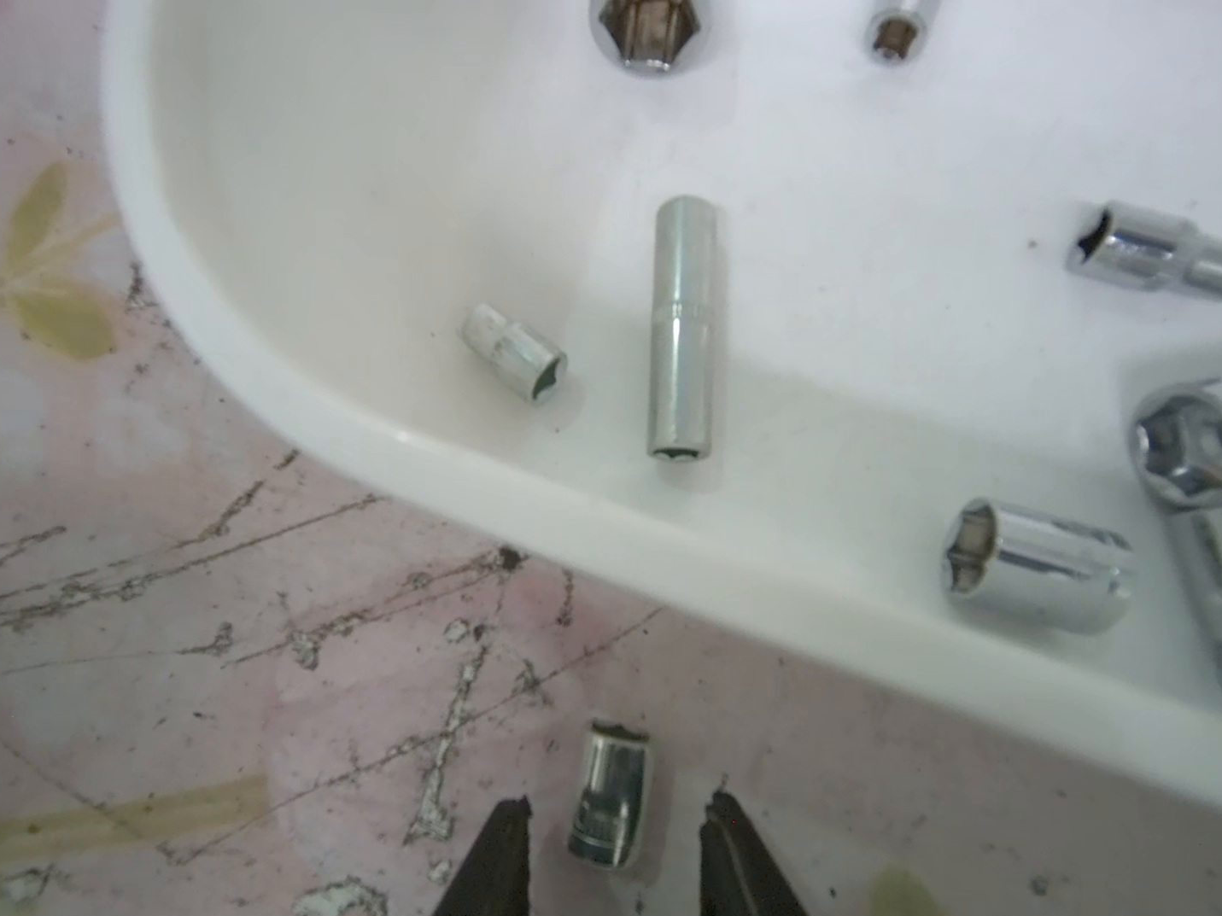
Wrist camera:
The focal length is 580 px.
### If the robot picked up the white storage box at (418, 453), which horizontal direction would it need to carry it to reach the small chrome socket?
right

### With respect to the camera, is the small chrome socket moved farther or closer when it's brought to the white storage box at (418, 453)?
closer

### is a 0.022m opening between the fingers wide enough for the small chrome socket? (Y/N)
Y

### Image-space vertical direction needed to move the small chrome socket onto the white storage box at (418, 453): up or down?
up

